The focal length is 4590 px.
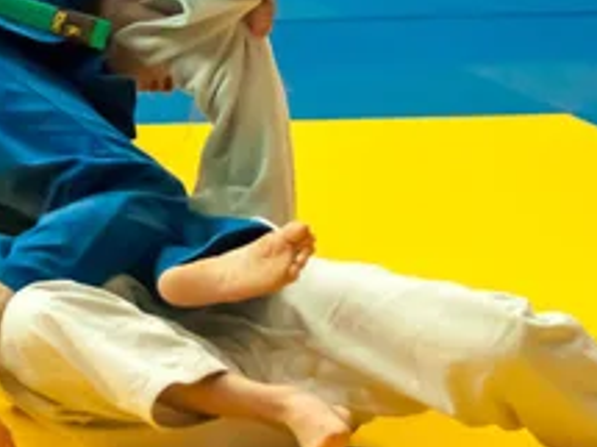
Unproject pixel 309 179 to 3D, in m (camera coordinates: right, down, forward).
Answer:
(0.03, -0.11, 11.03)

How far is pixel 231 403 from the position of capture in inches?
279

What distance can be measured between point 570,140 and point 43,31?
453 centimetres

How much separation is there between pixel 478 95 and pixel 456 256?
3.07 metres

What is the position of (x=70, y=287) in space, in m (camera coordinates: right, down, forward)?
(-0.35, 0.10, 7.01)

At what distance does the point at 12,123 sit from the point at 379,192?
3687 millimetres

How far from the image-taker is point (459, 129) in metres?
12.1

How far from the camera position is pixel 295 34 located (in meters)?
14.2

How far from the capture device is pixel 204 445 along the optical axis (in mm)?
7346

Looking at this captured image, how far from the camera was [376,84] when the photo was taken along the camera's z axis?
13.1 m

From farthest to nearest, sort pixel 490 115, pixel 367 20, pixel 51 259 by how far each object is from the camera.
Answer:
pixel 367 20 > pixel 490 115 > pixel 51 259

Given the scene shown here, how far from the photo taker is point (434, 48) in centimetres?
1392

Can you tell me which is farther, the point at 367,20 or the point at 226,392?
the point at 367,20

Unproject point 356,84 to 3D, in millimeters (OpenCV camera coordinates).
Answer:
(166, -396, 13117)

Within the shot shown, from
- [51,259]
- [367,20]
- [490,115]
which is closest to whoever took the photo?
[51,259]

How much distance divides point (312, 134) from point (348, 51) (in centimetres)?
198

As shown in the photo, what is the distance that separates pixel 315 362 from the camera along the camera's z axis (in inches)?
290

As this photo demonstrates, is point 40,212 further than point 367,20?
No

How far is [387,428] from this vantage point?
7.90 m

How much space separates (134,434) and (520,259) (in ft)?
8.68

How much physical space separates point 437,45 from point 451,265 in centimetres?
432

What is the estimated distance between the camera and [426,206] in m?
10.6
